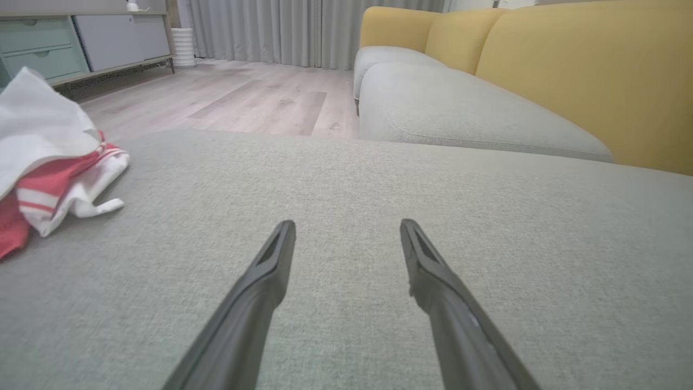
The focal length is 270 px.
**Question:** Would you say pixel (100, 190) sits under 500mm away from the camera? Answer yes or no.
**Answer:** Yes.

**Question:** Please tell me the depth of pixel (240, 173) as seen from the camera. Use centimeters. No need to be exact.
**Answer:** 28cm.

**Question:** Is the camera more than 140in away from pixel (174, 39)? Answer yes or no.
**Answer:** No.

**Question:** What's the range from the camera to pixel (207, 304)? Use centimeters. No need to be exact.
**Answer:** 16cm.

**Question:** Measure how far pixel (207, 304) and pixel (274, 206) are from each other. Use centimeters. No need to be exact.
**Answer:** 10cm.

